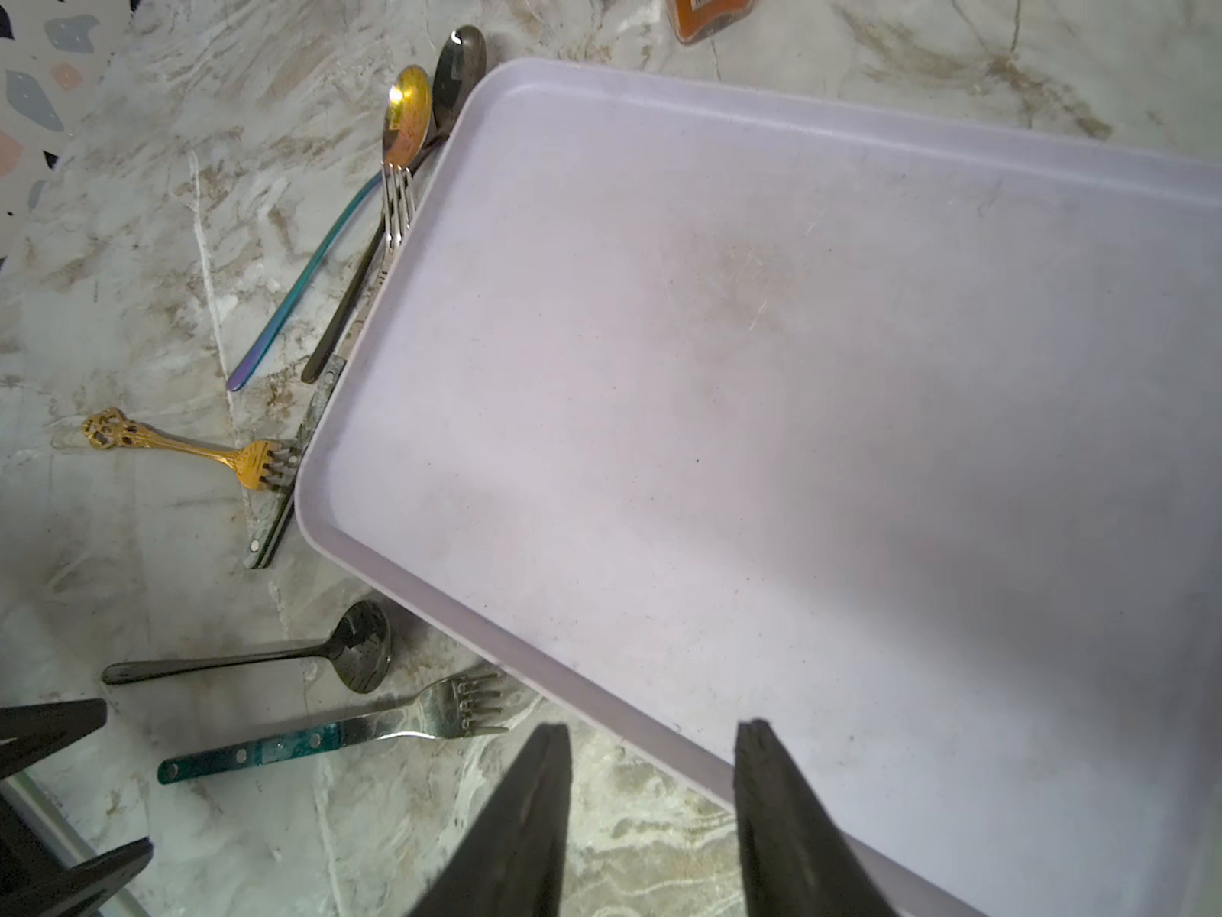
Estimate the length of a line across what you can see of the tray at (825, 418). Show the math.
Physical size ≈ 27.5 cm
Edges: (716, 798), (906, 116)
Size in pixels = √((906 − 716)² + (798 − 116)²) = 708 px
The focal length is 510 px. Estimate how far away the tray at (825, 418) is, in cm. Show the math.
Depth = focal length × physical size ÷ size in pixels = 510 × 27.5 ÷ 708 = 19.8 cm
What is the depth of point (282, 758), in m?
0.244
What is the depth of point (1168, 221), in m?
0.194
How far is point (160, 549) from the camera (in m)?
0.301
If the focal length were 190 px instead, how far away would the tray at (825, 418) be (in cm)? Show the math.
Depth = focal length × physical size ÷ size in pixels = 190 × 27.5 ÷ 708 = 7.4 cm
